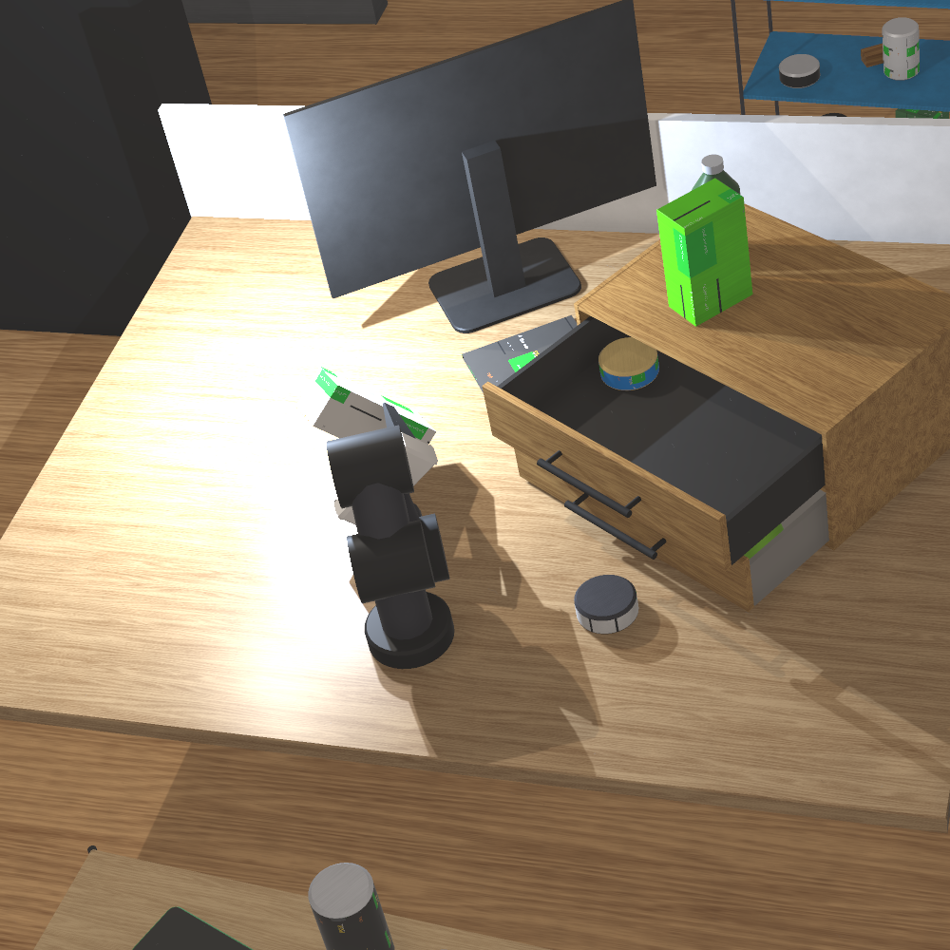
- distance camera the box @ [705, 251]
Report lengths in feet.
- 9.5 ft
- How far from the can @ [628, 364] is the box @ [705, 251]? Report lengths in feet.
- 0.7 ft
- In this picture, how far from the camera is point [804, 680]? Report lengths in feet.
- 9.0 ft
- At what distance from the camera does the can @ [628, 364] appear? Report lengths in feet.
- 9.9 ft
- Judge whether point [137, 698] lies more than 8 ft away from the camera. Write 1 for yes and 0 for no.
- 1
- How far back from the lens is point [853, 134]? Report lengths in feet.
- 10.7 ft
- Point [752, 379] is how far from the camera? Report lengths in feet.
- 9.4 ft
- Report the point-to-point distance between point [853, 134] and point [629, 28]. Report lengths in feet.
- 1.3 ft
